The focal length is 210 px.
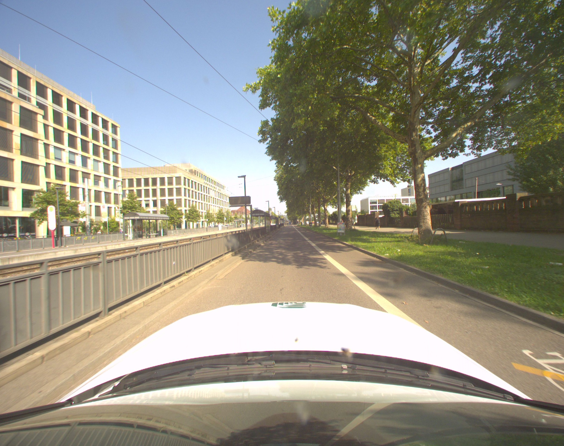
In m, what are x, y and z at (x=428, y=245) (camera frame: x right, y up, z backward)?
(6.54, -1.07, -9.68)

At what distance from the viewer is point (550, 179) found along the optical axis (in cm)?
2126

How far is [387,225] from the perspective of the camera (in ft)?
109

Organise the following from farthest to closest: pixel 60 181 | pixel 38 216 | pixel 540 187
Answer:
pixel 60 181
pixel 38 216
pixel 540 187

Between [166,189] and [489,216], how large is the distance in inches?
3130

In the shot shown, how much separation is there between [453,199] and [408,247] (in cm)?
1630

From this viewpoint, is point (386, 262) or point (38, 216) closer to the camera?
point (386, 262)

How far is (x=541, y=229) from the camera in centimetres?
1280

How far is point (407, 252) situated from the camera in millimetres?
8031

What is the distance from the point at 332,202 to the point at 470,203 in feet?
131

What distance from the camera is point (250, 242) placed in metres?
14.4

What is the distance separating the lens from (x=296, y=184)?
35575 mm

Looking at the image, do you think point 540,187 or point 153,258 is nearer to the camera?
point 153,258

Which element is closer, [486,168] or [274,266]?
[274,266]

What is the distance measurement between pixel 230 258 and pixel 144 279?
495 cm

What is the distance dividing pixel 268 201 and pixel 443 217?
70.0ft

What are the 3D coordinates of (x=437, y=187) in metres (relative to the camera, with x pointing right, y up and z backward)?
(50.55, 11.24, -70.50)

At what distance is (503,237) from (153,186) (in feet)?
274

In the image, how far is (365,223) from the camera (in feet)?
140

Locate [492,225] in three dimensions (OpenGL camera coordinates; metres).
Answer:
(15.69, -0.28, -16.04)

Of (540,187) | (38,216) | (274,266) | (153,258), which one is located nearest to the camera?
(153,258)

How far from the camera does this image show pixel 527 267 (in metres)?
5.16

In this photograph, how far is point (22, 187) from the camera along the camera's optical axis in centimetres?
2840
